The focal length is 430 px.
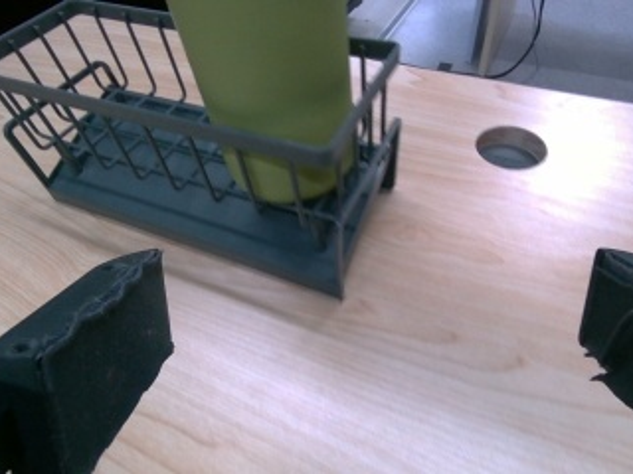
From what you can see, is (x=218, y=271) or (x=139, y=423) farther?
(x=218, y=271)

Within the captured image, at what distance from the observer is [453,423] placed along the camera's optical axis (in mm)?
194

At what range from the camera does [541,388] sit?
199mm

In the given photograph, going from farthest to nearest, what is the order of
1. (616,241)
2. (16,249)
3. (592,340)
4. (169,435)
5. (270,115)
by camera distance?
(16,249) → (616,241) → (169,435) → (270,115) → (592,340)

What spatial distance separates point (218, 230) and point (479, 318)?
0.525ft

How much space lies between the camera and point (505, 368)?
8.14 inches

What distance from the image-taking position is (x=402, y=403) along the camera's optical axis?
7.97 inches

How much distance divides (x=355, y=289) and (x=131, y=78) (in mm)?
333

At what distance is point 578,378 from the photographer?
0.20 meters

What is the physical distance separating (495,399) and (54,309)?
0.19 metres

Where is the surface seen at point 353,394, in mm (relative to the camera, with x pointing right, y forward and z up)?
(18, 208, -76)

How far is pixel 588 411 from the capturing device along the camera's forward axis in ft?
0.62

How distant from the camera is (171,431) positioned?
0.681ft

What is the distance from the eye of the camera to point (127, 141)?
1.028 ft

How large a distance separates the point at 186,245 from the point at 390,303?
0.14 m

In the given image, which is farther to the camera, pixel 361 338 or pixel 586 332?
pixel 361 338

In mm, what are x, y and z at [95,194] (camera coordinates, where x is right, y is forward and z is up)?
(-150, 301, 29)
